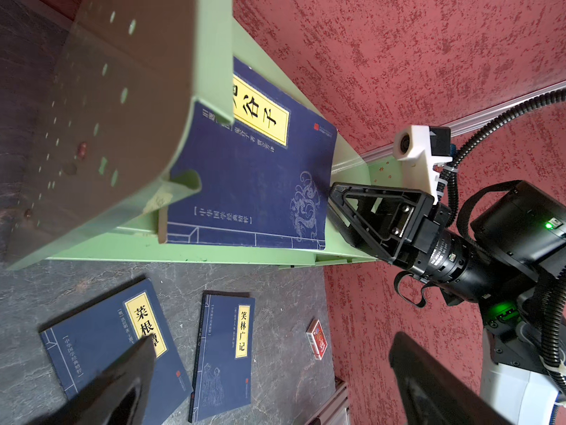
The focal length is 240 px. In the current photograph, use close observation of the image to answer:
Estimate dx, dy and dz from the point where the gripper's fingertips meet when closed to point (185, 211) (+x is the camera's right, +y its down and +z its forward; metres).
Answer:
(-0.050, -0.051, 0.037)

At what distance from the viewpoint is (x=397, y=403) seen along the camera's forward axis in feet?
2.480

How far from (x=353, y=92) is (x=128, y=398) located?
2.072 ft

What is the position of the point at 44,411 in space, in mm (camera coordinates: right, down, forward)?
(-269, 209, 258)

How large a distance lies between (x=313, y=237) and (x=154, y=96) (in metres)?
0.188

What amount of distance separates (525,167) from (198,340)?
0.902 m

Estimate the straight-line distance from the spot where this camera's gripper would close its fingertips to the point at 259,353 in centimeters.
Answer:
52.0

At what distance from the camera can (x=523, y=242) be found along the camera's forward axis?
22.7cm

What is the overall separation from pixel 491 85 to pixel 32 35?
35.43 inches

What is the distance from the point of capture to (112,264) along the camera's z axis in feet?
1.107

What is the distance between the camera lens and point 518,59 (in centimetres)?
53.2

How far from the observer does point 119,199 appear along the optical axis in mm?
71

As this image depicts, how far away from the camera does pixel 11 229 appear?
10.28 inches

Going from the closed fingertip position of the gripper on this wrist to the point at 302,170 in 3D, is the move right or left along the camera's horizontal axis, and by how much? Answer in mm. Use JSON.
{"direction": "right", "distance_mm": 23}

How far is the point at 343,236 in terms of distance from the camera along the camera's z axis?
0.974ft

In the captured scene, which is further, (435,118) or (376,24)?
(435,118)

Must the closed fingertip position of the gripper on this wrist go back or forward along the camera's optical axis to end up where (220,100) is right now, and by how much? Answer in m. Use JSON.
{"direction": "back", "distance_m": 0.034}

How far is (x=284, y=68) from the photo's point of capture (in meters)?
0.490

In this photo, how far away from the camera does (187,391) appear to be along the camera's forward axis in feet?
1.222

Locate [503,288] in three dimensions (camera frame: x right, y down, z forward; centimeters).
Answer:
(22.7, 7.4, 25.7)

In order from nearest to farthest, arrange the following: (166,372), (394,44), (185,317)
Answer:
(166,372) → (185,317) → (394,44)

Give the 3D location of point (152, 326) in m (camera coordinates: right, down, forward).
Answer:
(-0.198, 0.161, 0.355)

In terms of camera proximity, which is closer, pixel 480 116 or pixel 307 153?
pixel 307 153

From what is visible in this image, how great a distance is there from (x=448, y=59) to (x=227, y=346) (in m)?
0.707

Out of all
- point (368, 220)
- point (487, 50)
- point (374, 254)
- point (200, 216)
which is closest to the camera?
point (200, 216)

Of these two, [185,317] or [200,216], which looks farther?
[185,317]

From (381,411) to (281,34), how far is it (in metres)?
1.006
